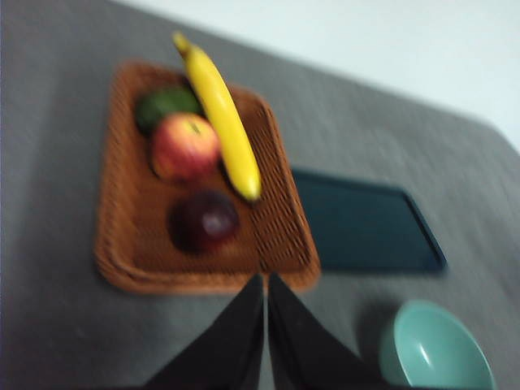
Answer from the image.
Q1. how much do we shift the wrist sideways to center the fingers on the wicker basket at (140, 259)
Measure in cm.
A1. left: 11.4

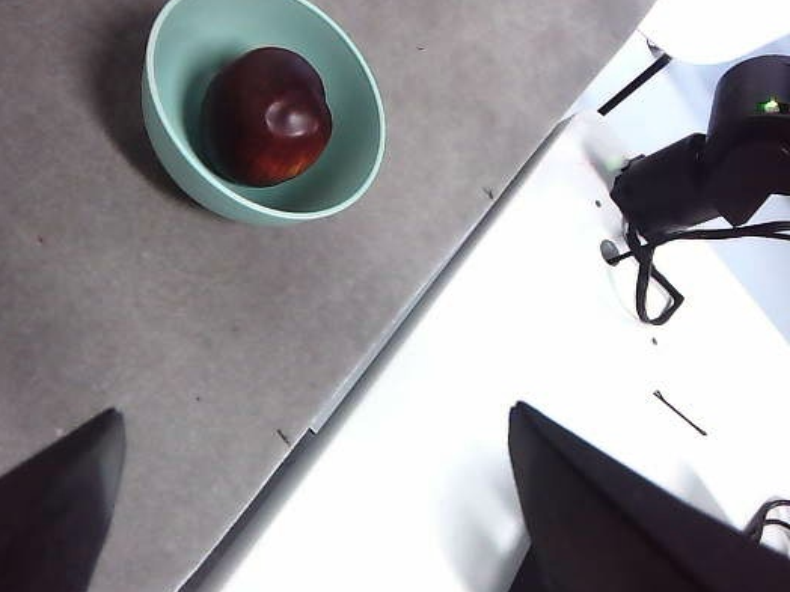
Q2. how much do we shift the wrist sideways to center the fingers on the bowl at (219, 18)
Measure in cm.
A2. left: 5.0

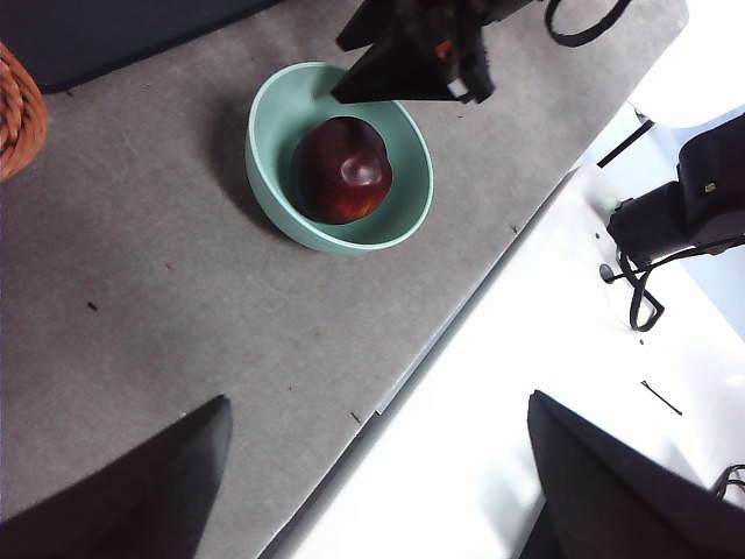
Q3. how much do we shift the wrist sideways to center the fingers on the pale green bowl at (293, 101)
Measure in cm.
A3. left: 5.6

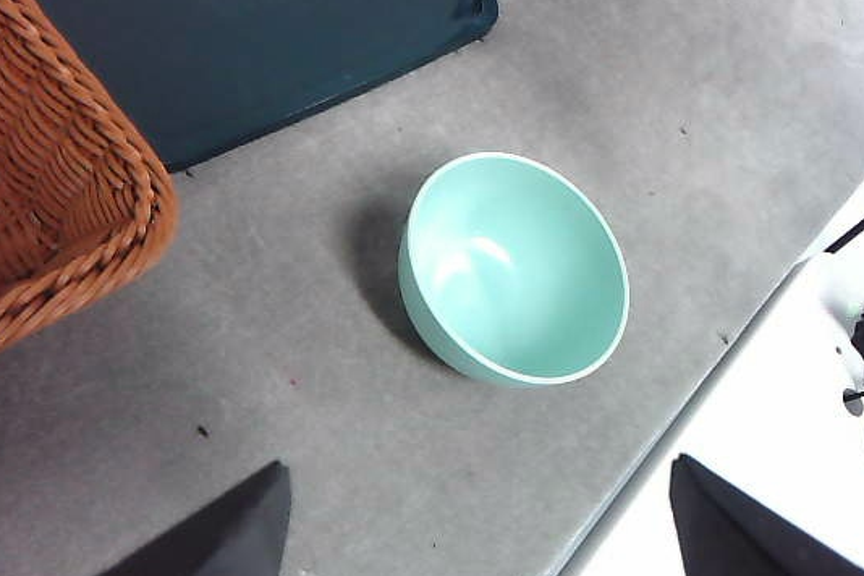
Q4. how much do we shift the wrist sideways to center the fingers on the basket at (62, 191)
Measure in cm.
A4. left: 16.5

